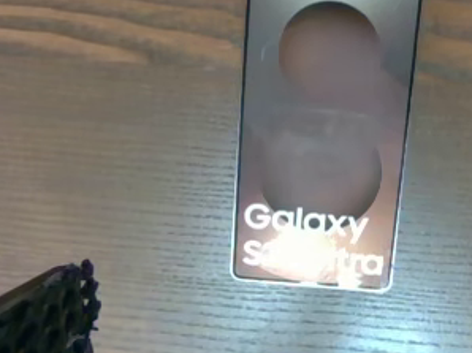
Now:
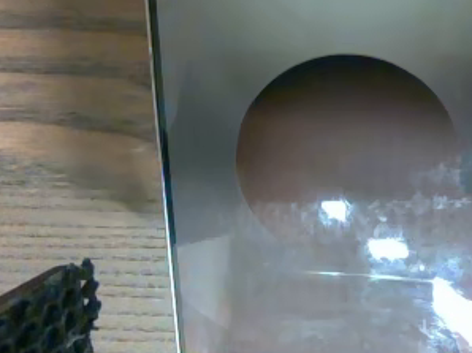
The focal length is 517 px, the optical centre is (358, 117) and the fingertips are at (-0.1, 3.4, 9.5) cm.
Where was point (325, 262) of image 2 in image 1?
[316, 105]
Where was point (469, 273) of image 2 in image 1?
[385, 113]
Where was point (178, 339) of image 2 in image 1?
[237, 154]
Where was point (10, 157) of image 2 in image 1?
[165, 48]
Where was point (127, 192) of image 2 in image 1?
[219, 69]
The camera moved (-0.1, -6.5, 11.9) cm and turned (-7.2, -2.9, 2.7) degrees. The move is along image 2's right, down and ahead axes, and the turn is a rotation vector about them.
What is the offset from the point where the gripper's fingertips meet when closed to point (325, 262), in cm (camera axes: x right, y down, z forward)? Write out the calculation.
In image 1: (316, 105)
Lens distortion: small
Corrected for the turn = (316, 105) rotated by (7.2, 2.9, -2.7) degrees = (340, 41)
Disparity in y = 41 - 262 = -221 px
Pixels from centre = 41 - 117 = -76 px
Depth = (focal length * move down - pixels from centre * move ahead) / disparity = (517 * (-6.5) - (-76) * 11.9) / (-221) = (-3360.5 - (-904.4)) / (-221) = -2456.1 / (-221) = 11.1 cm
Right of the camera = (x - centre x) * depth / focal length = (325 - 358) * 11.1 / 517 = -0.7 cm
Down from the camera = (y - centre y) * depth / focal length = (262 - 117) * 11.1 / 517 = 3.1 cm
From the fingertips = (right, down, depth) - fingertips = (-0.7, 3.1, 11.1) - (-0.1, 3.4, 9.5) = (-0.6, -0.3, 1.6) cm
Between the fingers? no
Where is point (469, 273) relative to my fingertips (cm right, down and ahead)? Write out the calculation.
In image 1: (385, 113)
Lens distortion: small
Corrected for the turn = (385, 113) rotated by (7.2, 2.9, -2.7) degrees = (410, 46)
Disparity in y = 46 - 273 = -227 px
Pixels from centre = 46 - 117 = -71 px
Depth = (focal length * move down - pixels from centre * move ahead) / disparity = (517 * (-6.5) - (-71) * 11.9) / (-227) = (-3360.5 - (-844.9)) / (-227) = -2515.6 / (-227) = 11.1 cm
Right of the camera = (x - centre x) * depth / focal length = (469 - 358) * 11.1 / 517 = 2.4 cm
Down from the camera = (y - centre y) * depth / focal length = (273 - 117) * 11.1 / 517 = 3.3 cm
From the fingertips = (right, down, depth) - fingertips = (2.4, 3.3, 11.1) - (-0.1, 3.4, 9.5) = (2.5, -0.1, 1.6) cm
Between the fingers? maybe
